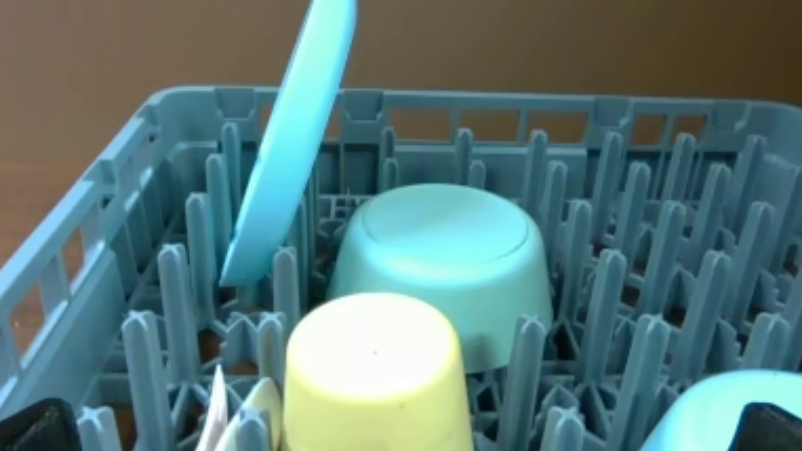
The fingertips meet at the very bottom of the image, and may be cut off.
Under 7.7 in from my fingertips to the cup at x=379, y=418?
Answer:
Yes
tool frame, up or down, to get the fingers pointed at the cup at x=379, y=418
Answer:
Down
